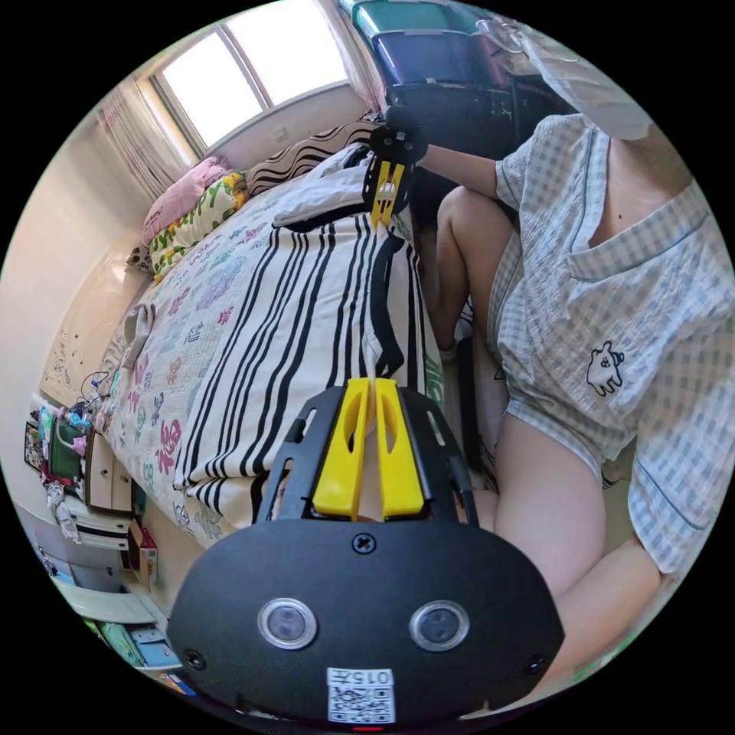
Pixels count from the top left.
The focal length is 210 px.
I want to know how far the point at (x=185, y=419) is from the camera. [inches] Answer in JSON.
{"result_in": 11.9}
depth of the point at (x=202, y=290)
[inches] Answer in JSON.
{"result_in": 19.5}
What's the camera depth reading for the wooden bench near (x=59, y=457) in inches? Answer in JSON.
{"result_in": null}
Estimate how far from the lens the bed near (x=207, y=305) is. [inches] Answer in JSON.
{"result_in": 17.1}
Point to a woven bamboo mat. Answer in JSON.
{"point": null}
